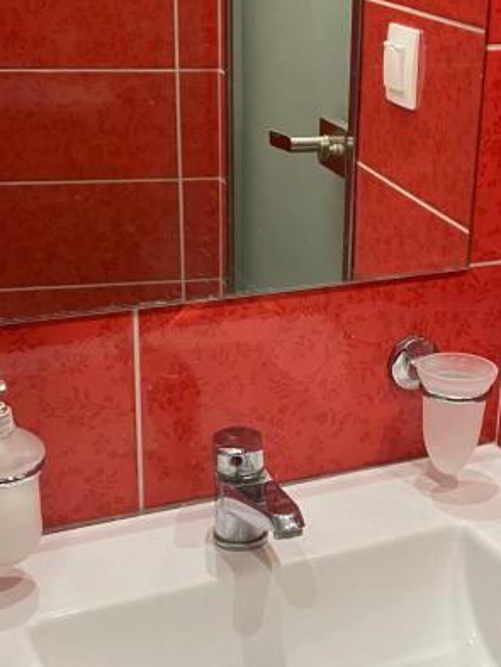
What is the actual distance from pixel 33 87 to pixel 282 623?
20.3 inches

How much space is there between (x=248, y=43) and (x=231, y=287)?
0.22m

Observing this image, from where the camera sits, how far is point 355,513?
117cm

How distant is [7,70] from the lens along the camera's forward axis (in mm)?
1006

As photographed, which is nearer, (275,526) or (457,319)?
(275,526)

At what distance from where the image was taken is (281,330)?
3.85ft

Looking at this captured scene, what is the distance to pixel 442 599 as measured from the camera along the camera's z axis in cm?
115

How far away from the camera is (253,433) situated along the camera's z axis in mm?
1097

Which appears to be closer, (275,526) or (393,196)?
(275,526)

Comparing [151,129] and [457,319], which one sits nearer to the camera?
[151,129]

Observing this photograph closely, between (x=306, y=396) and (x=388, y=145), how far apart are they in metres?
0.26

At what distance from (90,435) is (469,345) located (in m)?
0.42

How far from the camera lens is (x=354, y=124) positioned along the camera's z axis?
118 centimetres

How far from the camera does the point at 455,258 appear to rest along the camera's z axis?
125cm

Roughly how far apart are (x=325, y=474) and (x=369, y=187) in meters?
0.30

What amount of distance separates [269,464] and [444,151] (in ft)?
1.18

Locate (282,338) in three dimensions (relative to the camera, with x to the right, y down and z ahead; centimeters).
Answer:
(3, 1, 118)

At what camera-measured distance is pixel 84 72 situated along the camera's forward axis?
103cm

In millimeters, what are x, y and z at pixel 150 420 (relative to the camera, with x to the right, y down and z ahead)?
(-94, 82, 1142)

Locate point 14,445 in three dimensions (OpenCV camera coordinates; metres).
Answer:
(-0.19, 0.09, 0.98)

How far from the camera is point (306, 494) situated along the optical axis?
1.21 meters
